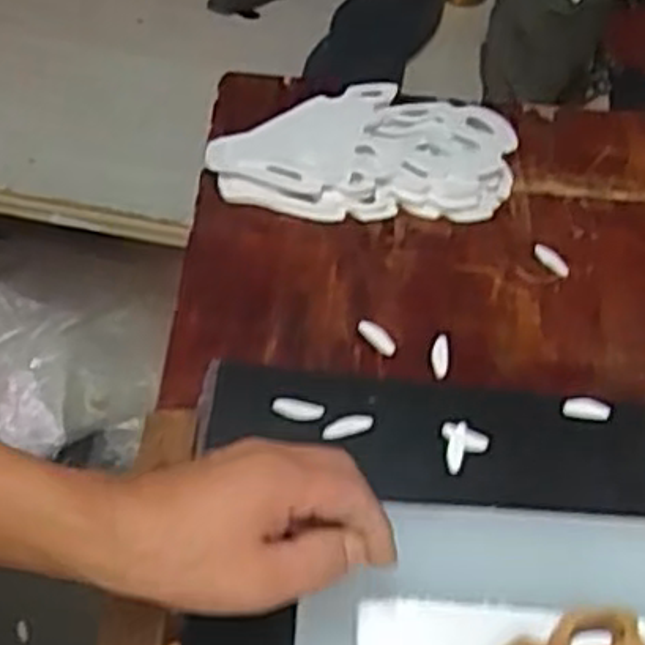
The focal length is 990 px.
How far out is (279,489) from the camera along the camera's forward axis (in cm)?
45.9

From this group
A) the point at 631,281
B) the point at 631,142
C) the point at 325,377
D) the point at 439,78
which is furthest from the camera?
the point at 439,78

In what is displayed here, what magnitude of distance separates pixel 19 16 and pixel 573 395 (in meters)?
0.78

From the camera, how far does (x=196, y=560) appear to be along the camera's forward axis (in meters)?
0.44

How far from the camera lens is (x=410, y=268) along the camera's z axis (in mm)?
739

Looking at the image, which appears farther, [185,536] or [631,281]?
[631,281]

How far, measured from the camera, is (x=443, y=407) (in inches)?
26.10

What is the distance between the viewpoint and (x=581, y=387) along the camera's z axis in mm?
688

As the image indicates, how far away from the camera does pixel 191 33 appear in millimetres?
1107

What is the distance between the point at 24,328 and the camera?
1.26m

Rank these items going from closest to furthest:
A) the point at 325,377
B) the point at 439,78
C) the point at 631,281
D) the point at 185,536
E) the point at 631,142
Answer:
the point at 185,536, the point at 325,377, the point at 631,281, the point at 631,142, the point at 439,78

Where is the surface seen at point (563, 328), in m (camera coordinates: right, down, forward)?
(0.174, 0.004, 0.717)

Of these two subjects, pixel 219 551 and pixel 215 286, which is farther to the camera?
pixel 215 286

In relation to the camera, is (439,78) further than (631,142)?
Yes

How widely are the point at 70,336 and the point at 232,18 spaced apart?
45.3 cm

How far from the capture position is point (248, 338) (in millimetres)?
704

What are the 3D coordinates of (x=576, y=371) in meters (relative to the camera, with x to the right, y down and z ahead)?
(0.177, 0.033, 0.695)

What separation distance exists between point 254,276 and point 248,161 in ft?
0.32

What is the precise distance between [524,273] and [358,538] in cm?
32.5

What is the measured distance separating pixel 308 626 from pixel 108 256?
0.81m

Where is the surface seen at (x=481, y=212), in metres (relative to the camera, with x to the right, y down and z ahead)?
(0.126, -0.088, 0.778)

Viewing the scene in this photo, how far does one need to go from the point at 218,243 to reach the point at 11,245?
0.58 meters

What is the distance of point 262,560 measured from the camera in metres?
0.46
